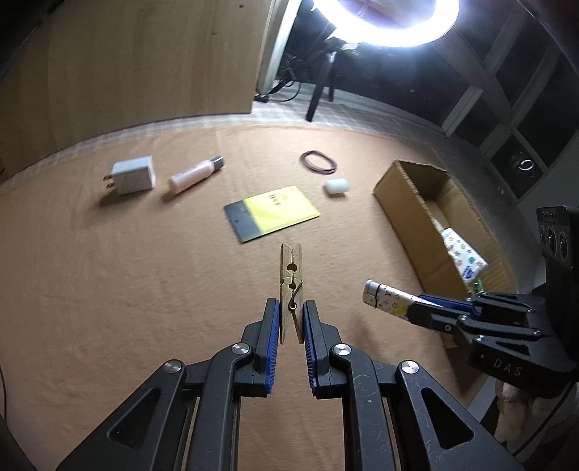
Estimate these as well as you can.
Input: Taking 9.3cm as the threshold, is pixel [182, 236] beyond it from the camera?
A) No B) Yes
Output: B
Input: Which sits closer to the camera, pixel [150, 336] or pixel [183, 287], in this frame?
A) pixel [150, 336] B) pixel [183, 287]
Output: A
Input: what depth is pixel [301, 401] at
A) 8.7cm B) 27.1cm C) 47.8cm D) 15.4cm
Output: D
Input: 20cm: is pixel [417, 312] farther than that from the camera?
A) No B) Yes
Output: A
